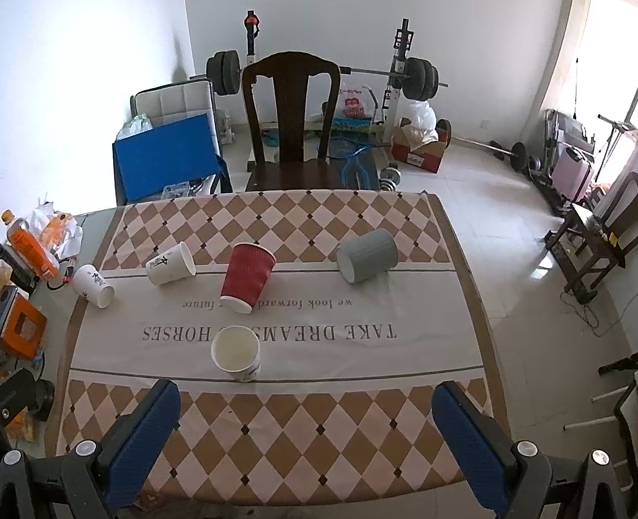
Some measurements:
Range to the tablecloth at (407, 355), in cm?
Answer: 51.8
What's the camera depth reading for the white paper cup at (236, 353), in cm?
Answer: 43.2
More than 60 centimeters between the camera and point (331, 103)? Return a boolean.
Answer: true
